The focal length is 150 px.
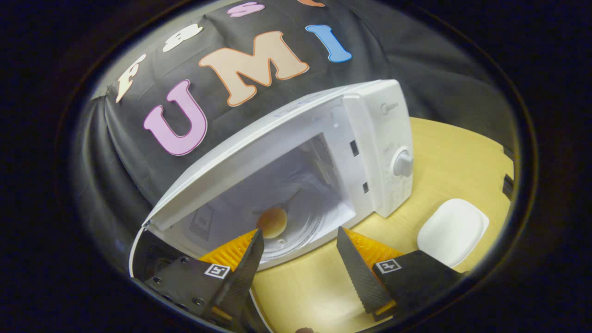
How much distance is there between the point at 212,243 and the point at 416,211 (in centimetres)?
40.6

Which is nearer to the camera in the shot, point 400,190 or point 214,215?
point 400,190

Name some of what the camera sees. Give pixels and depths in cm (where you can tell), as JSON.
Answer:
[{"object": "white microwave", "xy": [370, 138], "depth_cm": 14.8}, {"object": "table", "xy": [453, 152]}, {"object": "glass turntable", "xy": [300, 231]}, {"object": "round tan bun", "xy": [272, 221], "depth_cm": 28.2}, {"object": "empty white plate", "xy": [453, 231]}]

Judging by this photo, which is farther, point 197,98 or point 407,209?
point 197,98

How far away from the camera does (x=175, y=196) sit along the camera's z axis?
0.130m

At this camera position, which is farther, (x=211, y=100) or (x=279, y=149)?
(x=211, y=100)

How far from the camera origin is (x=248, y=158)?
0.482ft

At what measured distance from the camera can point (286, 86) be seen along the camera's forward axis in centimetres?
48.2

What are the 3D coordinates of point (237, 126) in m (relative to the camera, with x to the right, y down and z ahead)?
(-0.218, -0.187, 0.500)

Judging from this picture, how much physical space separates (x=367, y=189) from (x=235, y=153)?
7.95 inches

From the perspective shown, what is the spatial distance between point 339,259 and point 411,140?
0.258m

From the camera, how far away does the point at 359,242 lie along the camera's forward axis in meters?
0.104

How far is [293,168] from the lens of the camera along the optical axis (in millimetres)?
434

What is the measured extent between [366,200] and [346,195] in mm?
40

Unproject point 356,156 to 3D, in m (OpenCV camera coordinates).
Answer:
(0.080, -0.020, 0.184)

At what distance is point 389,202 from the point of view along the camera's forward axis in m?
0.205

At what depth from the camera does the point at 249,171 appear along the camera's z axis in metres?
0.153

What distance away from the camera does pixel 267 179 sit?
0.427 meters
